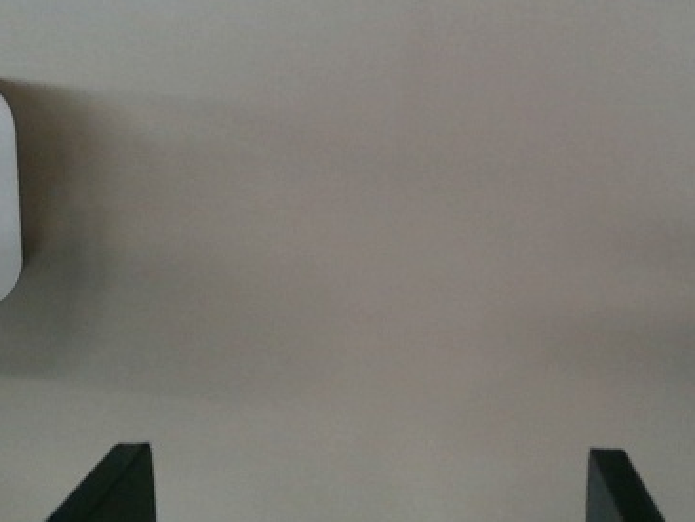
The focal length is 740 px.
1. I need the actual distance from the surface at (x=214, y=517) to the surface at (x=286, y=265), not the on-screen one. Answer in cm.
25.2 centimetres.
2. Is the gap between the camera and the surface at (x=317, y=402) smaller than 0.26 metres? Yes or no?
No.
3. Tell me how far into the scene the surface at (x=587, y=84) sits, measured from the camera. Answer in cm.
52.7 centimetres.
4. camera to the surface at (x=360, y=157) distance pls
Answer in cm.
57.5 centimetres.
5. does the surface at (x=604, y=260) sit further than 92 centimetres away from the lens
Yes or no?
No.
